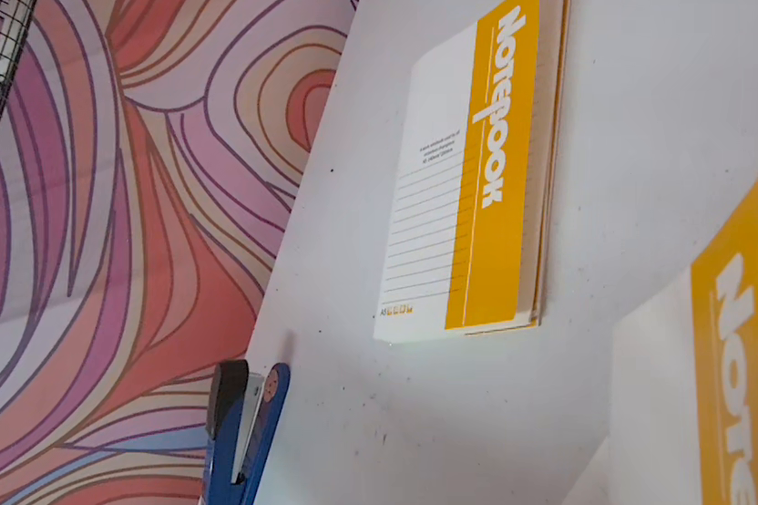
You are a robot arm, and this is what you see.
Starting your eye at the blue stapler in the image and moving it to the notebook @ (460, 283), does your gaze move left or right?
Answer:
right
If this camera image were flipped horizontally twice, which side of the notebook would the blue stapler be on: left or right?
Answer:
left
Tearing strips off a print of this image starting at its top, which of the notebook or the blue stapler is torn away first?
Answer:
the notebook
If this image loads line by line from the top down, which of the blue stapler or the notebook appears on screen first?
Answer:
the notebook
